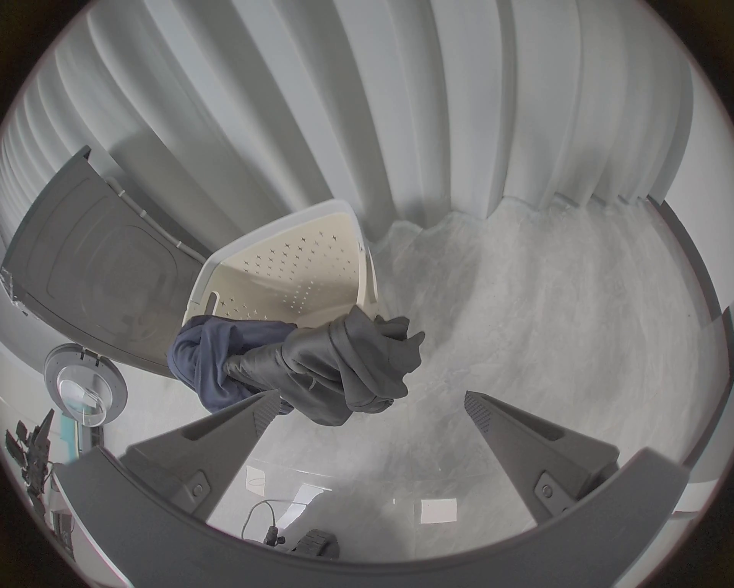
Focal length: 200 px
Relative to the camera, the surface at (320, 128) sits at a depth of 39 centimetres.
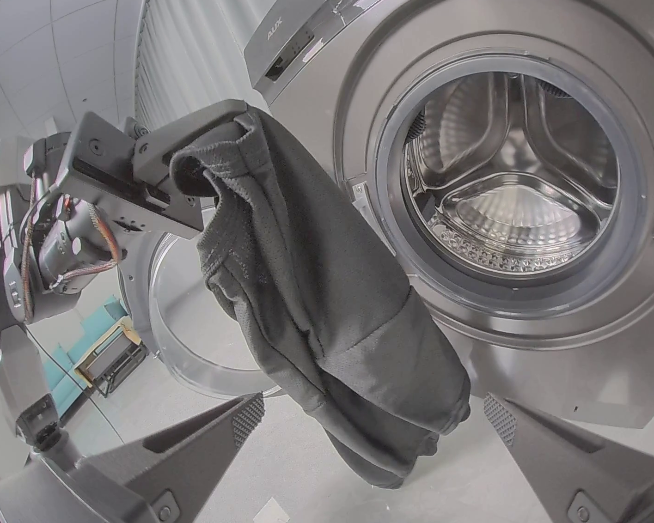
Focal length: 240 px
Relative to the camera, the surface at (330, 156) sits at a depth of 36 centimetres.
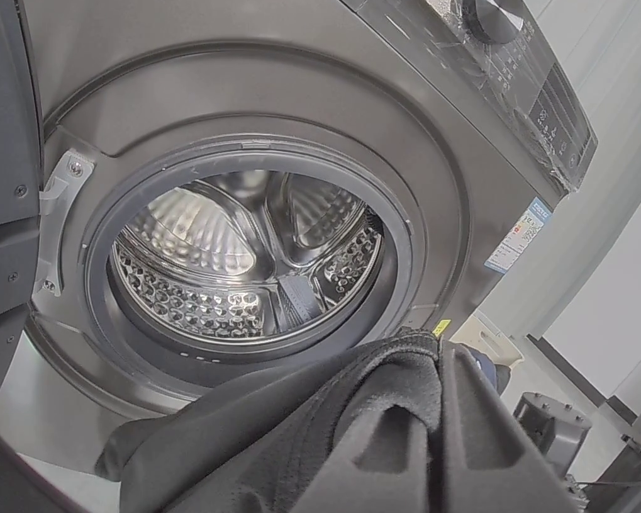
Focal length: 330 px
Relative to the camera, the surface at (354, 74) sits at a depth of 21 centimetres.
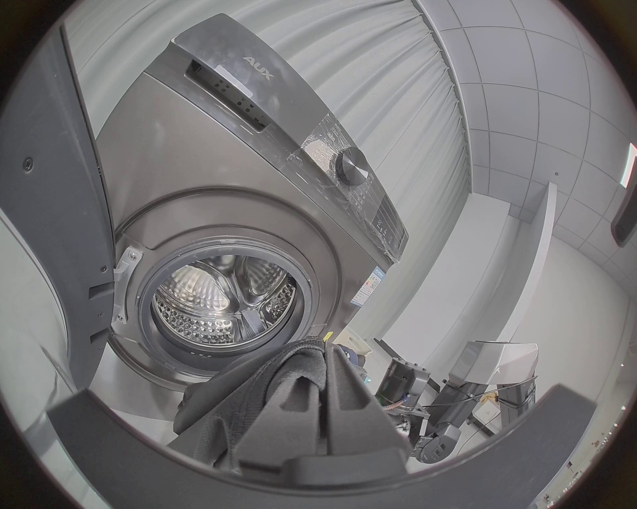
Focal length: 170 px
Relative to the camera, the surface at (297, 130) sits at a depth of 19 centimetres.
